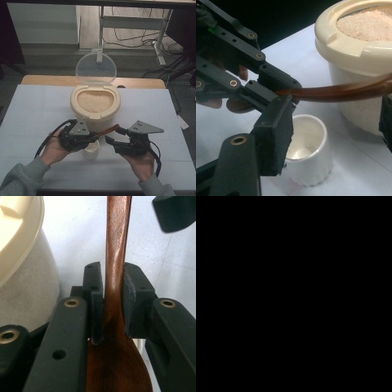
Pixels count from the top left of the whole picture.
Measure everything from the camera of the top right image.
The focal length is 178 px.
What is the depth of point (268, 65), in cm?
14.4
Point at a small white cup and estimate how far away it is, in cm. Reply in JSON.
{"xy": [307, 148], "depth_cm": 24.9}
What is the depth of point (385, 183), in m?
0.211
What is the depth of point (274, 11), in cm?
105.7
